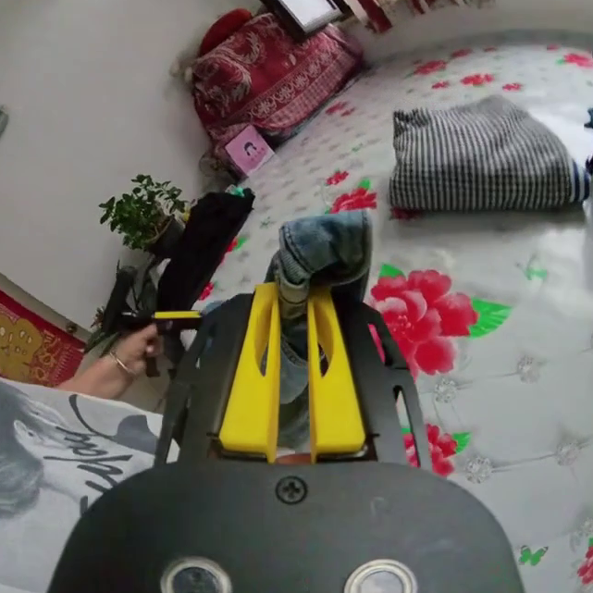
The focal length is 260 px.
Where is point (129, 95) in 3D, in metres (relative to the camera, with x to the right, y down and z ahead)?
(-1.007, -1.236, 1.095)

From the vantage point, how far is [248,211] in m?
1.034

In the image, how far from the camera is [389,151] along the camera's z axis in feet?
2.337

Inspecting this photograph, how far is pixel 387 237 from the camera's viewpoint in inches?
20.92

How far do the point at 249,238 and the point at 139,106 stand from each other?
128.2cm

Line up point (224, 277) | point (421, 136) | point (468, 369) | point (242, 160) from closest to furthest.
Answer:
point (468, 369), point (421, 136), point (224, 277), point (242, 160)

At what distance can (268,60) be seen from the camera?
1117mm

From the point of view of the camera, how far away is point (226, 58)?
103.1cm

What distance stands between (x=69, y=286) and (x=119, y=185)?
2.428ft

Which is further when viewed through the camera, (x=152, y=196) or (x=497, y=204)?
(x=152, y=196)

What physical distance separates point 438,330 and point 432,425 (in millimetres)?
140

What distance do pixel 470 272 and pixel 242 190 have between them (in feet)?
3.245

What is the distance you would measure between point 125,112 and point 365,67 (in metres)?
1.684

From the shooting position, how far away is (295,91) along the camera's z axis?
4.096 feet

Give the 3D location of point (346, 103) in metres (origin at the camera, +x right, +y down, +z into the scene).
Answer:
(0.303, -1.089, 1.226)

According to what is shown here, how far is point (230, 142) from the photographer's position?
47.69 inches

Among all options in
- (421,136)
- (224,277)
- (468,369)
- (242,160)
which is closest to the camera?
(468,369)

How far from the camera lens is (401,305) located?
16.81 inches

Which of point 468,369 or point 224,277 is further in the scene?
point 224,277

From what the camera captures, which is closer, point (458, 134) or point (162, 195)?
point (458, 134)

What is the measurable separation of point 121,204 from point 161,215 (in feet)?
0.681

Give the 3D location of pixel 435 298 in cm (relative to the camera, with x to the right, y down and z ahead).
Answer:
(22.8, 0.4, 39.6)

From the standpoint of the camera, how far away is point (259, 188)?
45.04 inches
